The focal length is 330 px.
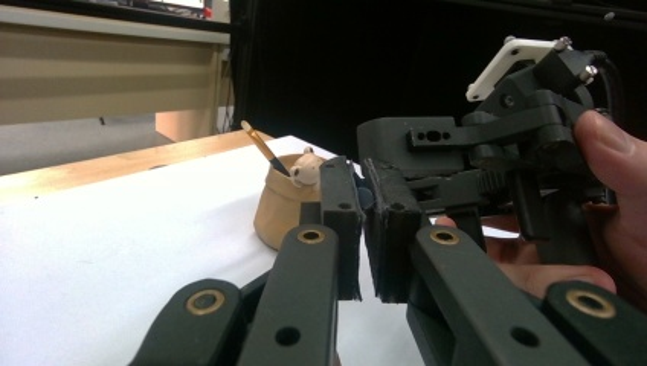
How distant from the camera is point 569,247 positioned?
0.508 feet

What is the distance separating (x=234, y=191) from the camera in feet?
1.344

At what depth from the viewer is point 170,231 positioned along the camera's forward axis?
0.320m

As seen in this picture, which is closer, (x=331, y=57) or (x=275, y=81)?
(x=331, y=57)

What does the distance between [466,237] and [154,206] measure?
0.346 meters

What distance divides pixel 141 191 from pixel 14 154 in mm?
1869

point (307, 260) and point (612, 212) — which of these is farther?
point (612, 212)

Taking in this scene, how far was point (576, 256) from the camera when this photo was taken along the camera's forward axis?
15.2cm

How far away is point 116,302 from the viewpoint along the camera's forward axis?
23.7cm

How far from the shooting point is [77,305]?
23.0 centimetres

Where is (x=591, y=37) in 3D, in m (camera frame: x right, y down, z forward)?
(0.629, -0.343, 0.772)

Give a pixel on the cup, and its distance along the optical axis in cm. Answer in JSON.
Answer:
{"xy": [278, 214], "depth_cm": 30.9}

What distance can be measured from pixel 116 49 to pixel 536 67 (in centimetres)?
163.8

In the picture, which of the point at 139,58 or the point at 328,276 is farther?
the point at 139,58

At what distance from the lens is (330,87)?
1209mm

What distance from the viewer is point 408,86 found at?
1036mm

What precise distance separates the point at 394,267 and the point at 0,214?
14.57 inches

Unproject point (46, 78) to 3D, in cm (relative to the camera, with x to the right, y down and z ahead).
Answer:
(-104.3, -39.4, 123.7)
